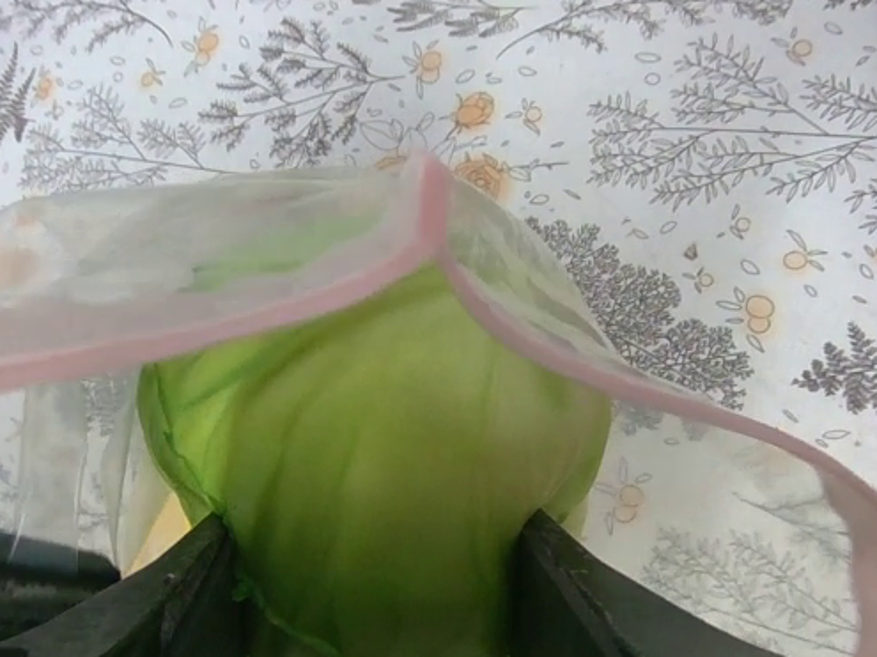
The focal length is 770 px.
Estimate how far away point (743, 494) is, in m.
0.311
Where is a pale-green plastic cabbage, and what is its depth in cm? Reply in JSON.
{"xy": [372, 440], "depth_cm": 11.5}
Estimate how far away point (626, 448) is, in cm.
33.0
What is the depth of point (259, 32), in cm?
42.8
